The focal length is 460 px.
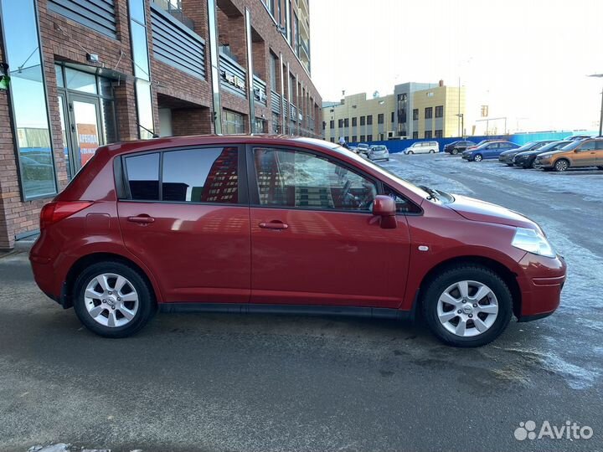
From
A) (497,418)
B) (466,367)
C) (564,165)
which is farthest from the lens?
(564,165)

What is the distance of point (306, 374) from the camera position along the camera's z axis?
11.4 ft

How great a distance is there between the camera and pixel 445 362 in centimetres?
362

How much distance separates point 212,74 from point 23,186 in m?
9.10

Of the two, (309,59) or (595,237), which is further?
(309,59)

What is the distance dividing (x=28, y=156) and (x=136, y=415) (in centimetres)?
616

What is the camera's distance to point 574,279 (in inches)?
221

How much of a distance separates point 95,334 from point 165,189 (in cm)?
149

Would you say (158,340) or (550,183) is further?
(550,183)

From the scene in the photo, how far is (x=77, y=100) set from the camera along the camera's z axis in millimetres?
9094

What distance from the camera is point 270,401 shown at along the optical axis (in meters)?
3.13

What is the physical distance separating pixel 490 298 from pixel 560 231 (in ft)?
19.2

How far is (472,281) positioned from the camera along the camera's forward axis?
3730 mm

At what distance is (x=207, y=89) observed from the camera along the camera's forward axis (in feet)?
48.7

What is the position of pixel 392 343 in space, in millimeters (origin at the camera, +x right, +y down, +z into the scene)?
(785, 1017, 3977)

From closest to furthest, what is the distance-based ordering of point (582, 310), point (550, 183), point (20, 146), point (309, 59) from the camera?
point (582, 310)
point (20, 146)
point (550, 183)
point (309, 59)

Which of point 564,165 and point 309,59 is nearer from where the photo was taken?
point 564,165

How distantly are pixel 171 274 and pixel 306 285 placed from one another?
118 centimetres

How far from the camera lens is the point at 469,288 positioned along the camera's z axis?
3764mm

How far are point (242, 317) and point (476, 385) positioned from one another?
7.60 ft

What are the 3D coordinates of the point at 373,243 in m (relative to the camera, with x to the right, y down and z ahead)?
(0.59, 0.15, 3.74)

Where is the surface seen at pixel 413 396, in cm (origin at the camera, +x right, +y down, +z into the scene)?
(77, 117, 316)

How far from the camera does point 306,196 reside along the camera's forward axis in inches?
154
